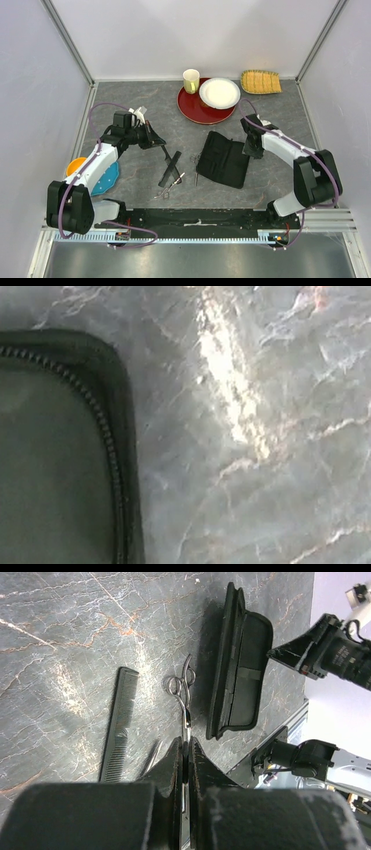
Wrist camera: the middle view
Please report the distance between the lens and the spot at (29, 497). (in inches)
6.1 in.
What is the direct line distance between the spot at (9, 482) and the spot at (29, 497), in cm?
0.7 cm.
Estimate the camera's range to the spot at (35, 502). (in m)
0.156 m.
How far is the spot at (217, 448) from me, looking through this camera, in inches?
6.4 in.
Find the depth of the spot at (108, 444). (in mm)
151 mm.
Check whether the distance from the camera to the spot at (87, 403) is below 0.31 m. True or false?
True.
